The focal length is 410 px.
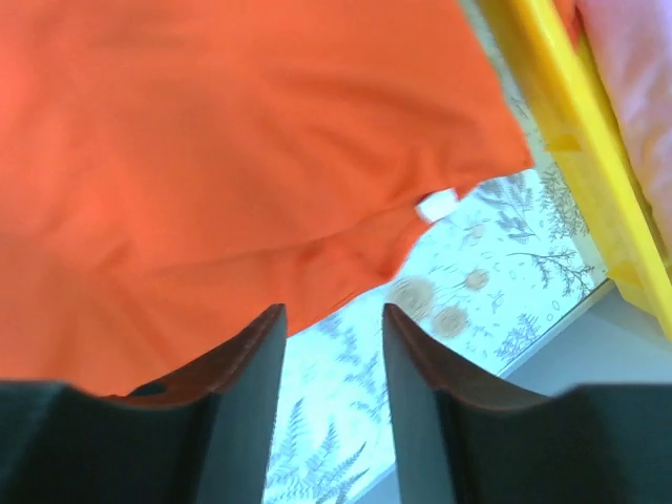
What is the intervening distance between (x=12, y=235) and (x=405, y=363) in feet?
0.781

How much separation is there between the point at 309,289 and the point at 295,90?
0.412 ft

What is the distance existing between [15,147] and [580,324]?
0.438 metres

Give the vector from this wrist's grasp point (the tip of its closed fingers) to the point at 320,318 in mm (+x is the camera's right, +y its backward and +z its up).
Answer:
(-9, -138, -24)

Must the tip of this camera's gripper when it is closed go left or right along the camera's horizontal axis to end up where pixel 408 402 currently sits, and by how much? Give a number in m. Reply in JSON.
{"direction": "right", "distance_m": 0.019}

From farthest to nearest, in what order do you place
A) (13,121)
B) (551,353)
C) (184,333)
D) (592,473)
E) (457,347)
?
(551,353) > (457,347) > (184,333) > (13,121) > (592,473)

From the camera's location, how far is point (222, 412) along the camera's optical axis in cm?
7.5

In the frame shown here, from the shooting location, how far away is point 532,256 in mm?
324

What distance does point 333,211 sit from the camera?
0.265 metres

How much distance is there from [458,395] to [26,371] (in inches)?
11.02

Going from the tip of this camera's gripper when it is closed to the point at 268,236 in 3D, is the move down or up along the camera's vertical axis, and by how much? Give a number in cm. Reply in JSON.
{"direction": "up", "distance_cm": 3.2}

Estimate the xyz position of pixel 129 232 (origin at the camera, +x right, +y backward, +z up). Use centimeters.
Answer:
(-12.1, -23.9, 1.4)

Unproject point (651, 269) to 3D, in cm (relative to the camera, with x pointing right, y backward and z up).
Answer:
(21.0, -27.2, -0.8)

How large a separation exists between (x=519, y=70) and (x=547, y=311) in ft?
0.632

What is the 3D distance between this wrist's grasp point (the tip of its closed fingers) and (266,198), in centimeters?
12.5

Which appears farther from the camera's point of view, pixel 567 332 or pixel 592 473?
pixel 567 332

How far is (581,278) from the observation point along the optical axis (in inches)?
13.47

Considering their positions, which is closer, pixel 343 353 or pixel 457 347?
pixel 343 353

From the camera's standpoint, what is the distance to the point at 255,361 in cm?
10.3

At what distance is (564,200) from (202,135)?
0.873ft

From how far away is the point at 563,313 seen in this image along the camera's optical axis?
348 mm

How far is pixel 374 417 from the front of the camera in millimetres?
332

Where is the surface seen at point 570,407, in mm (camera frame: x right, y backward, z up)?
(22, -38, -14)

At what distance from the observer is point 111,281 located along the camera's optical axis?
244 millimetres

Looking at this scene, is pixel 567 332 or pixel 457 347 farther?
pixel 567 332

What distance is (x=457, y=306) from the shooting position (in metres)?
0.320

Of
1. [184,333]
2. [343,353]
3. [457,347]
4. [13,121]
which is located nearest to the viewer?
[13,121]
